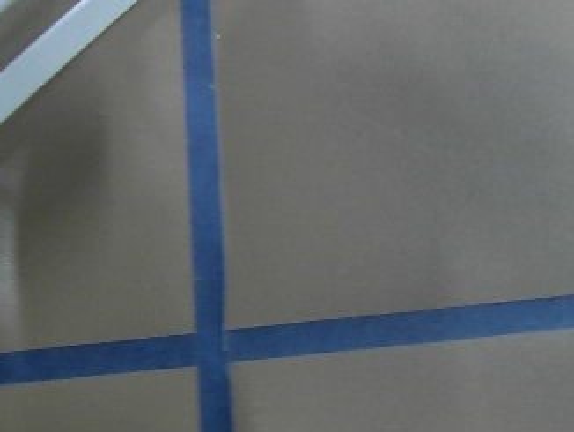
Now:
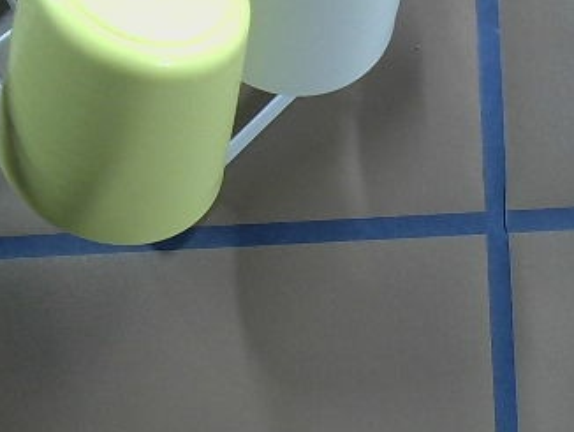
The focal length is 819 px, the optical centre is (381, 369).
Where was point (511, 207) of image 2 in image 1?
[232, 325]
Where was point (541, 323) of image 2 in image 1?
out of view
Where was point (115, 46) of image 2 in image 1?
out of view
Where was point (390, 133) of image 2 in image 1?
[58, 230]
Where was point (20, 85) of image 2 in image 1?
out of view
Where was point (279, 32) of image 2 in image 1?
out of view
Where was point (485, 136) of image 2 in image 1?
[194, 227]
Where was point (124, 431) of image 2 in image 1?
out of view
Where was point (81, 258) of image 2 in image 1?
out of view
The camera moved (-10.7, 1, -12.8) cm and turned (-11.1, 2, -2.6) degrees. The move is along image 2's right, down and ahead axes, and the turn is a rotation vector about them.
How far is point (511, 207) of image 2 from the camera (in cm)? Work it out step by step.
Same point in image 1: (232, 325)
Lens distortion: small
With the camera's turn undone = (232, 325) rotated by (11.1, -2, 2.6) degrees = (203, 154)
Shift in x = 203 - 511 = -308 px
Pixels from centre = 203 - 381 = -178 px
Depth = (focal length * move right - pixels from centre * move ahead) / shift = (819 * (-10.7) - (-178) * (-12.8)) / (-308) = (-8763.3 - 2278.4) / (-308) = -11041.7 / (-308) = 35.8 cm
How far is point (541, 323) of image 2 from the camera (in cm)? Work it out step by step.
Same point in image 1: out of view, so can't triangulate
Estimated depth: about 35.8 cm
